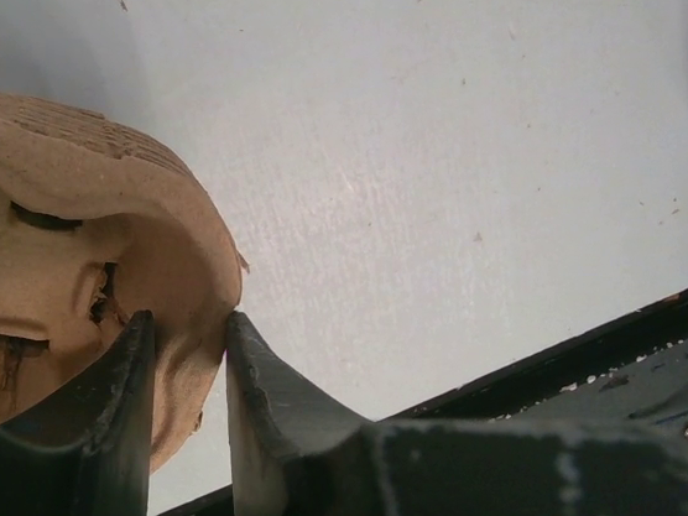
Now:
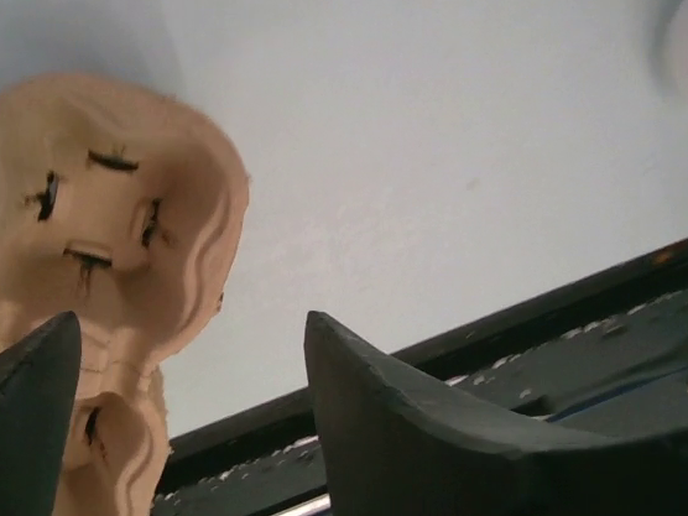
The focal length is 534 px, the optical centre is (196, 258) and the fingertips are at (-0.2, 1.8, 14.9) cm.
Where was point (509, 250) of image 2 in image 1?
[512, 307]
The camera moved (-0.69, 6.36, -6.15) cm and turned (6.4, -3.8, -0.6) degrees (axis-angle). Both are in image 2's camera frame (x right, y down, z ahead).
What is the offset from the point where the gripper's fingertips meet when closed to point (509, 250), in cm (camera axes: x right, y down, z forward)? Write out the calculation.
Match in image 1: (512, 307)
Lens distortion: small
Without the rotation = (512, 307) rotated by (-6.4, 3.8, 0.6) degrees = (567, 375)
Disparity in y = 375 - 250 = 125 px
Pixels from centre = 375 - 258 = 117 px
Depth = (focal length * move down - pixels from centre * move ahead) / disparity = (534 * 6.36 - 117 * (-6.15)) / 125 = (3396.24 - (-719.55)) / 125 = 4115.79 / 125 = 32.9 cm
Right of the camera: about 19.4 cm
Down from the camera: about -0.5 cm
Offset = (right, down, depth) - fingertips = (19.4, -0.5, 32.9) - (-0.2, 1.8, 14.9) = (19.6, -2.3, 18.0) cm
Would closing now pinch that exact spot? no
